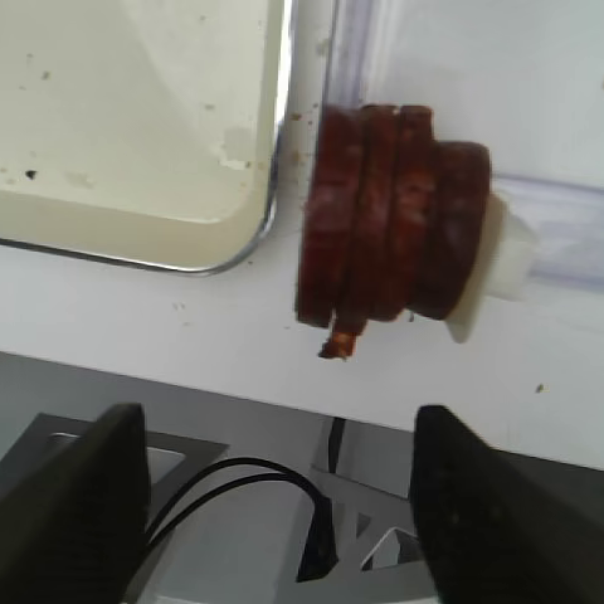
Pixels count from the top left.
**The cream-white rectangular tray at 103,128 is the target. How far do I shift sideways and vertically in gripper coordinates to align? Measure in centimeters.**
6 left, 5 up

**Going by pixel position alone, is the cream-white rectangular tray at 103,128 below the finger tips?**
no

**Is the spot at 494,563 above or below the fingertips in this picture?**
below

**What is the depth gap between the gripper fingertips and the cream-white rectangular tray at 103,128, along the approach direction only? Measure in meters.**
0.12

